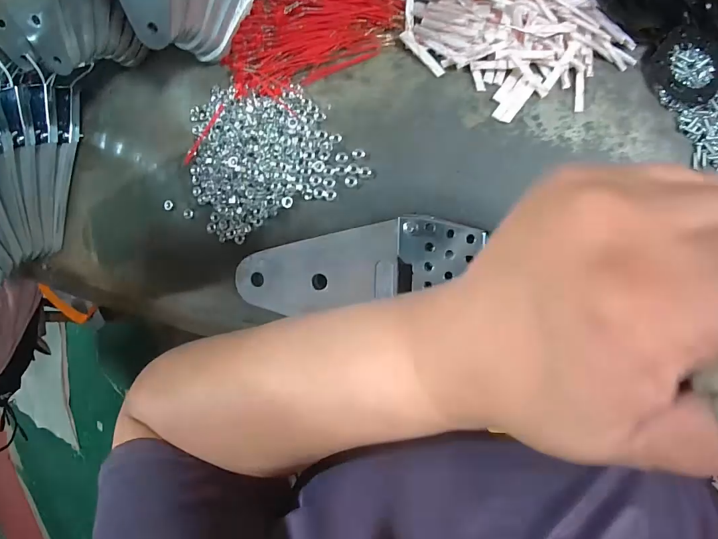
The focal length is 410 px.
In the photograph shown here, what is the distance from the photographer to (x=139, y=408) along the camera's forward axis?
21.0 cm

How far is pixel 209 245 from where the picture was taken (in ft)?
0.860

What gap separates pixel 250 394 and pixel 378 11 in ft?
0.734

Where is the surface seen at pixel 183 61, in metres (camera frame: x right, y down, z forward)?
(-0.135, -0.147, 0.253)

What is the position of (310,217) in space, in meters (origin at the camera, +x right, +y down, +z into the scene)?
(-0.030, -0.031, 0.247)

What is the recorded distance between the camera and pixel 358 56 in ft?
0.772

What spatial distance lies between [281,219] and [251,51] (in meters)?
0.112

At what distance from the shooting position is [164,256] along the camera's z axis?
0.269m

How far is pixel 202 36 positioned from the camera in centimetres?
21.7

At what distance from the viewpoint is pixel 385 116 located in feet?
0.772

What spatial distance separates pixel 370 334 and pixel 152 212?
0.207 metres

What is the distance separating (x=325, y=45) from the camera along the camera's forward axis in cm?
22.5

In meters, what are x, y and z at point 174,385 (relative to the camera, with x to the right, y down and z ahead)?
(-0.099, 0.059, 0.196)

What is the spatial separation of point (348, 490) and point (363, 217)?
0.151 m

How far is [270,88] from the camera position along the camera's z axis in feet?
0.784

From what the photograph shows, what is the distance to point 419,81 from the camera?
0.230m
